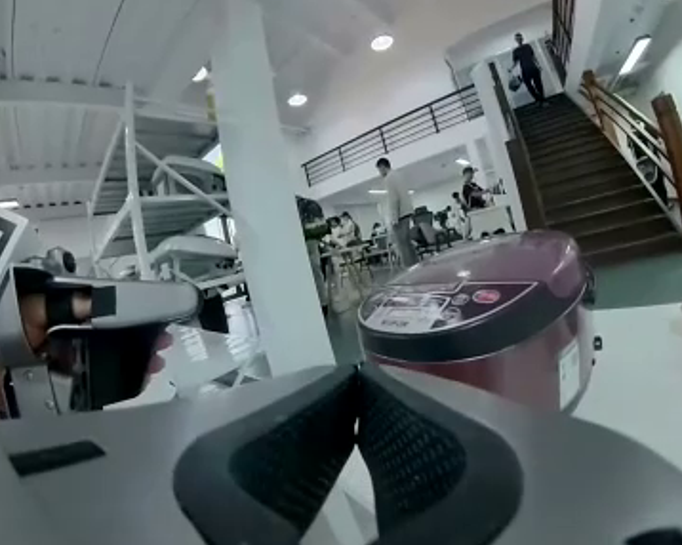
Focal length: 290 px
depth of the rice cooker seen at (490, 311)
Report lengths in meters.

Depth: 0.226 m.

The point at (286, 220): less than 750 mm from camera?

no

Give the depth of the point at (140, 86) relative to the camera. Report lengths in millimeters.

Maybe 2081 mm.

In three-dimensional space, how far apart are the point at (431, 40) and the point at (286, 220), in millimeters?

Somewhere around 7457 mm.

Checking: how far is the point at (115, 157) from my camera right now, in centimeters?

The depth is 139.7 cm.

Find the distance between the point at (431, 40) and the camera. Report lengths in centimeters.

564.4 cm, roughly.

